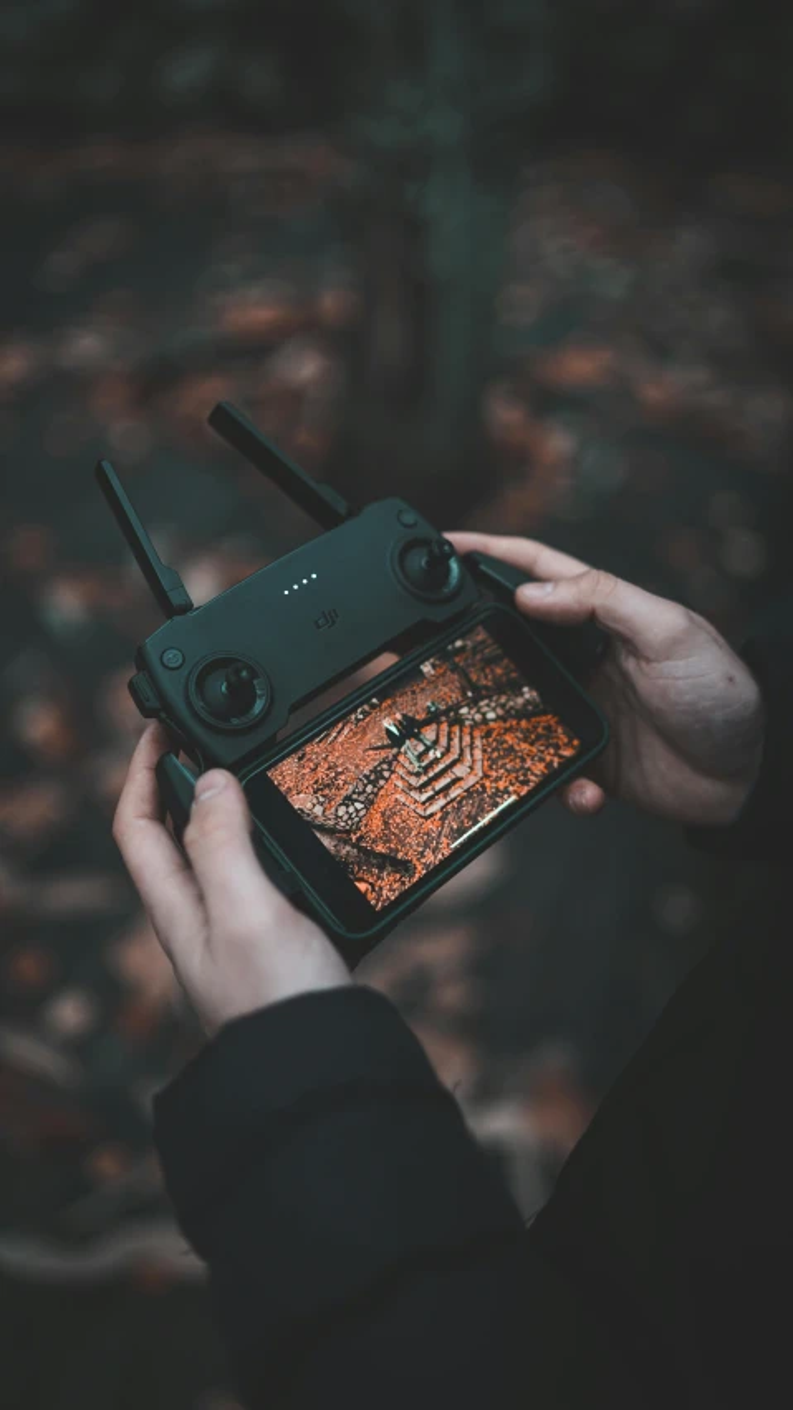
Can I get the width of the drone remote controller located at (300, 621)?
A) 65.4 centimeters
B) 29.9 centimeters
C) 13.7 centimeters
D) 142.8 centimeters
-> C
From this vantage point, how far off is the drone remote controller located at (300, 621)?
A) 64.1 centimeters
B) 20.9 centimeters
C) 36.6 centimeters
-> C
